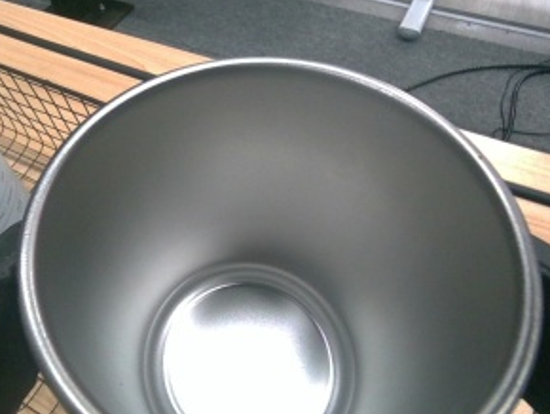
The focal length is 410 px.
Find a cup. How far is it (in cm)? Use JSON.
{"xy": [275, 263], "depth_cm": 11.4}
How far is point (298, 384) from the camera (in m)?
0.101
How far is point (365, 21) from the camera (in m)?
1.417
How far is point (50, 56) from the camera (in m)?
0.359
